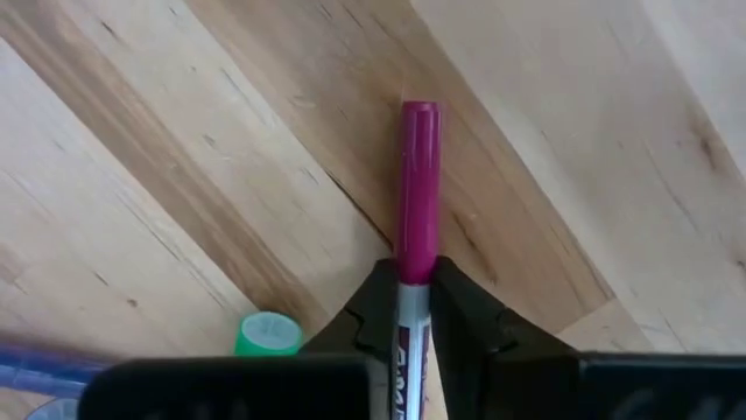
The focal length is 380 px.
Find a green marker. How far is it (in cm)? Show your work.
Location: (271, 334)
Edges: (238, 334), (301, 334)
Apparent size = 301 - 238 = 63 px
Real size: about 1.4 cm
Distance = focal length * real size / apparent size = 380 * 1.4 / 63 = 8.4 cm
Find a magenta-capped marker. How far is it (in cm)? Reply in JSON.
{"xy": [421, 112], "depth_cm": 7.2}
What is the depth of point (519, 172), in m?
0.076
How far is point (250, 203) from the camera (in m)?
0.079
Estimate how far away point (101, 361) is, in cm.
9.4
